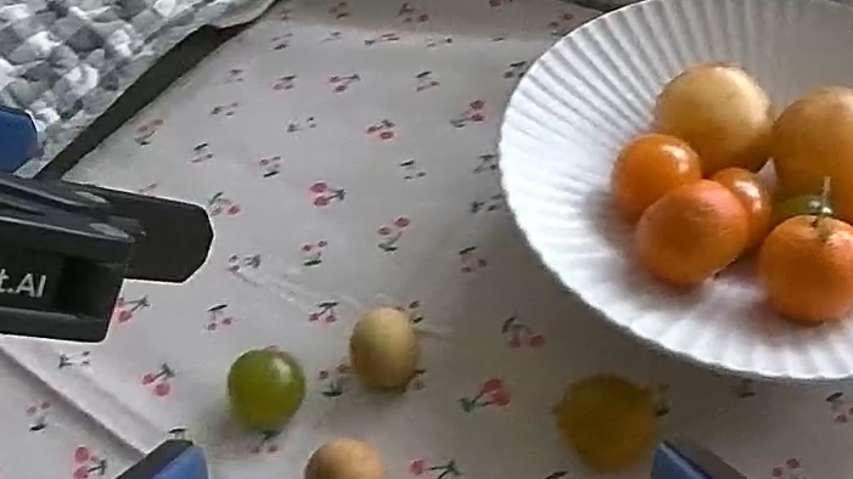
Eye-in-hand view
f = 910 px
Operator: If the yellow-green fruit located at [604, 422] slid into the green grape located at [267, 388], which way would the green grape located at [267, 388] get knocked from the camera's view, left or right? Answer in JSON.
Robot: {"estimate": "left"}
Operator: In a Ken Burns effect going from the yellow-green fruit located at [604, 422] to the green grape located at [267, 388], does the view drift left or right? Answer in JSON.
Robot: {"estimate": "left"}
